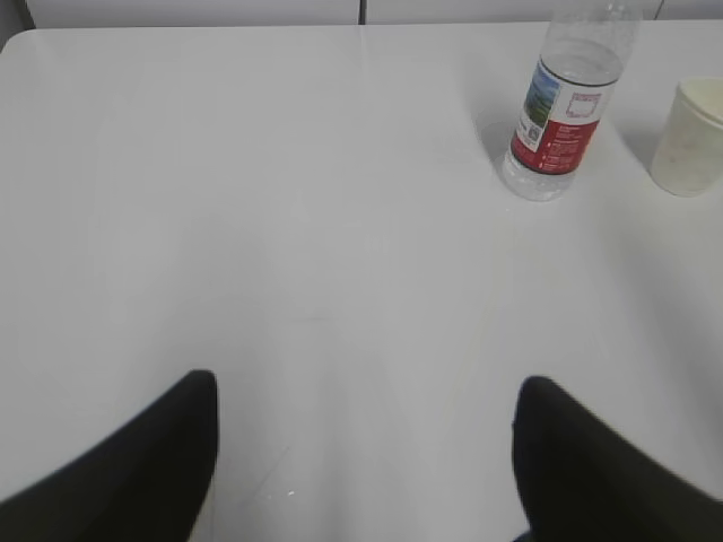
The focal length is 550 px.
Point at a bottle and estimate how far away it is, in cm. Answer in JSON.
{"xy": [559, 120], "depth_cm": 42.4}
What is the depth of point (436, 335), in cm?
39.2
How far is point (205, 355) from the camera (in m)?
0.374
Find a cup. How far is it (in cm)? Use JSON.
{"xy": [695, 137], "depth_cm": 45.5}
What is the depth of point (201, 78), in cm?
58.7
